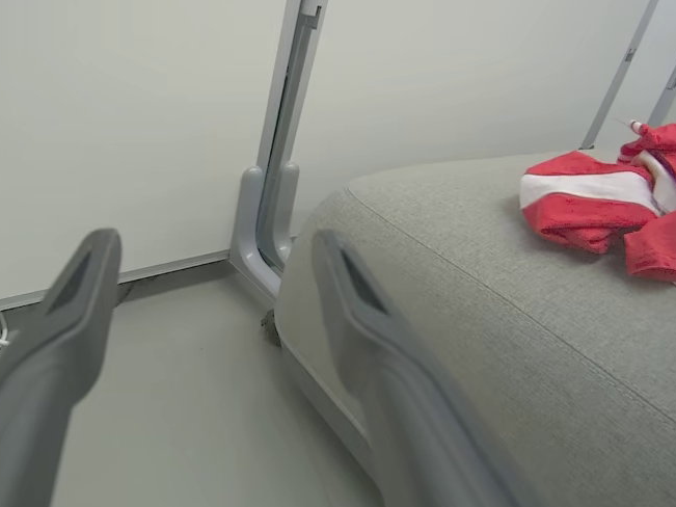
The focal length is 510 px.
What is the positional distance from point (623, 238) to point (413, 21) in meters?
0.569

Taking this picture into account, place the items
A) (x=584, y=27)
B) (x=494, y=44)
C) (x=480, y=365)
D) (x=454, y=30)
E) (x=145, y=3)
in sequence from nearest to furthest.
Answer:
(x=480, y=365)
(x=145, y=3)
(x=454, y=30)
(x=494, y=44)
(x=584, y=27)

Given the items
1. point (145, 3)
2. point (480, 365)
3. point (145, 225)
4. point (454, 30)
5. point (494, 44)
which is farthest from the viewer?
point (494, 44)

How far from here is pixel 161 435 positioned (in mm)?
638

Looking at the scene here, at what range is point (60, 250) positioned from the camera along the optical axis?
66.3 centimetres

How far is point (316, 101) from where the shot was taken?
839 mm

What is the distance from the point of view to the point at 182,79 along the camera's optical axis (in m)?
0.653

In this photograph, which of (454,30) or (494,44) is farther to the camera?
(494,44)

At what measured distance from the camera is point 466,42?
1.002m

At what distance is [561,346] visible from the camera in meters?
0.431

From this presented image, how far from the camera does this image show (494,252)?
50.1cm

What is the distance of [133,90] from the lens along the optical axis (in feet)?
2.014

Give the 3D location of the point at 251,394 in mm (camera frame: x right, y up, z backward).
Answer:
(-123, -201, -736)

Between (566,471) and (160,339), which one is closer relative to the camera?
(566,471)

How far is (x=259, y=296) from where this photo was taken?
3.046ft

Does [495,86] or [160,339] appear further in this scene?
[495,86]

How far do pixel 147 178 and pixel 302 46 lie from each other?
313 mm

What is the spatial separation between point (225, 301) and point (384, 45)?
1.718 ft

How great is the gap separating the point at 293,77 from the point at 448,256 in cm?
42.9

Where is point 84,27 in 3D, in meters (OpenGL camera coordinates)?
(-0.293, 0.266, -0.530)

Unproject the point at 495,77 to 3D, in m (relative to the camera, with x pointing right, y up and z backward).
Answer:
(0.332, 0.377, -1.130)

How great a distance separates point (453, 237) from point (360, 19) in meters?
0.464

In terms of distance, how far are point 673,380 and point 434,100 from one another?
2.460 ft
